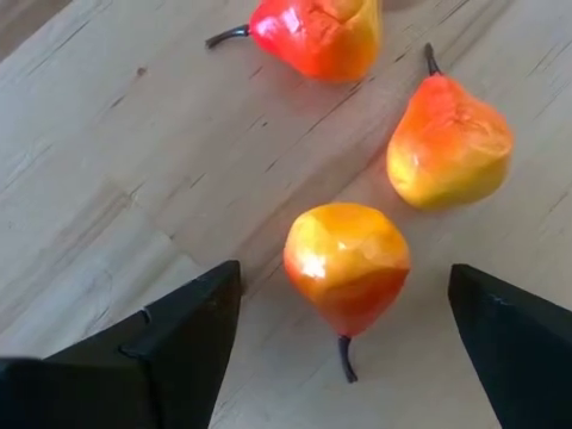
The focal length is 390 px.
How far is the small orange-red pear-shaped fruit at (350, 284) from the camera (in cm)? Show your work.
Real size ≈ 2.5 cm
Opposite edges: (315, 305), (408, 252)
Size in pixels = √((408 − 315)² + (305 − 252)²) = 107 px
Distance = focal length × real size / size in pixels = 390 × 2.5 / 107 = 9.1 cm
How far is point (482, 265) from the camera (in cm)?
11.4
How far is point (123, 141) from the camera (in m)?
0.111
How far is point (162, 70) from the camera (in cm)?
11.3
